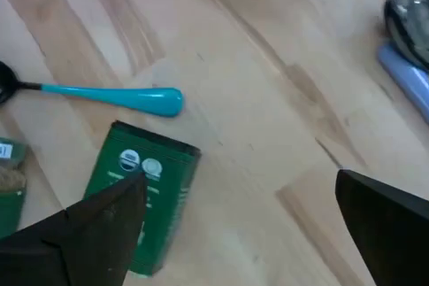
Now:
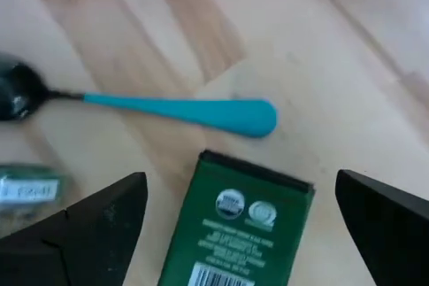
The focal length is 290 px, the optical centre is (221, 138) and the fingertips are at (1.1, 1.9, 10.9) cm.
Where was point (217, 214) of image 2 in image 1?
[119, 168]
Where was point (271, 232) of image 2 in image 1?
[158, 182]
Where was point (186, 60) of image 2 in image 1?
[120, 60]
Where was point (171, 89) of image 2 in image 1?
[107, 81]
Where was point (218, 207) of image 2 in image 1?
[120, 162]
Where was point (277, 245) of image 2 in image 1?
[162, 192]
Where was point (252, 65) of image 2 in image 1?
[169, 63]
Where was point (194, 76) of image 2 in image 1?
[125, 71]
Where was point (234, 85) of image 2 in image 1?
[155, 78]
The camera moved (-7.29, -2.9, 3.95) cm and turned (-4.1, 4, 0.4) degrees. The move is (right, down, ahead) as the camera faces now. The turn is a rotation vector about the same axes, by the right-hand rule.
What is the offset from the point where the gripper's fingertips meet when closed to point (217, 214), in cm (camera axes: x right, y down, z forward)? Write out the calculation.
Match in image 1: (119, 168)
Lens distortion: small
Corrected for the turn = (119, 168) rotated by (4.1, -4, -0.4) degrees = (96, 148)
Shift in x = 96 - 217 = -121 px
Pixels from centre = 96 - 221 = -125 px
Depth = (focal length * move right - pixels from centre * move ahead) / shift = (290 * (-7.29) - (-125) * 3.95) / (-121) = (-2114.1 - (-493.75)) / (-121) = -1620.35 / (-121) = 13.4 cm
Right of the camera = (x - centre x) * depth / focal length = (217 - 221) * 13.4 / 290 = -0.2 cm
Down from the camera = (y - centre y) * depth / focal length = (214 - 138) * 13.4 / 290 = 3.5 cm
Offset = (right, down, depth) - fingertips = (-0.2, 3.5, 13.4) - (1.1, 1.9, 10.9) = (-1.3, 1.6, 2.5) cm
Between the fingers? no
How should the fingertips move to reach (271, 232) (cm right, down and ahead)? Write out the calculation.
Match in image 1: (158, 182)
Lens distortion: small
Corrected for the turn = (158, 182) rotated by (4.1, -4, -0.4) degrees = (137, 162)
Shift in x = 137 - 271 = -134 px
Pixels from centre = 137 - 221 = -84 px
Depth = (focal length * move right - pixels from centre * move ahead) / shift = (290 * (-7.29) - (-84) * 3.95) / (-134) = (-2114.1 - (-331.8)) / (-134) = -1782.3 / (-134) = 13.3 cm
Right of the camera = (x - centre x) * depth / focal length = (271 - 221) * 13.3 / 290 = 2.3 cm
Down from the camera = (y - centre y) * depth / focal length = (232 - 138) * 13.3 / 290 = 4.3 cm
Offset = (right, down, depth) - fingertips = (2.3, 4.3, 13.3) - (1.1, 1.9, 10.9) = (1.2, 2.4, 2.4) cm
Between the fingers? no
